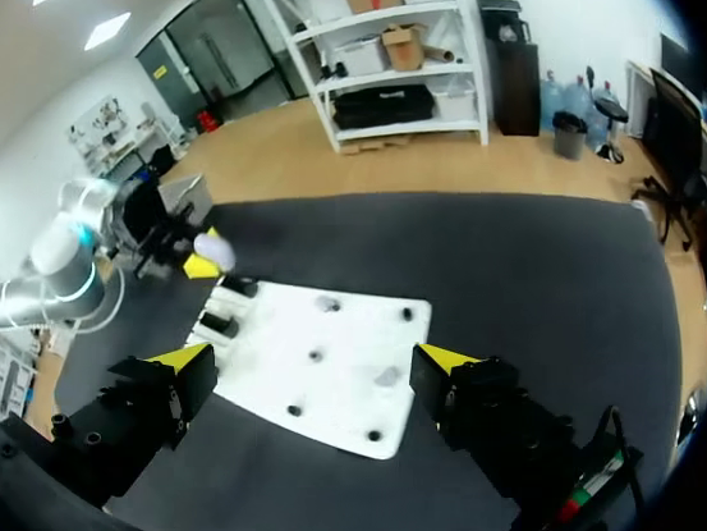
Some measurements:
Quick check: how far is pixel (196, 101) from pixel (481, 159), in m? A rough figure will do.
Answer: 4.4 meters
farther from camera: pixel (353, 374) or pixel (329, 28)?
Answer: pixel (329, 28)
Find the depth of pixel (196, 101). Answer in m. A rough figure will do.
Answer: 3.3 meters
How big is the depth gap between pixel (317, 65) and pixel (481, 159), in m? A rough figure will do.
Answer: 1.0 meters
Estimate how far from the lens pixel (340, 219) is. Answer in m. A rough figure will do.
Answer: 0.4 meters
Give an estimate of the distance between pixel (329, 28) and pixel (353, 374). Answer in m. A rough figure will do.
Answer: 1.8 meters
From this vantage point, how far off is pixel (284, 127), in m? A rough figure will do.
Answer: 2.7 meters
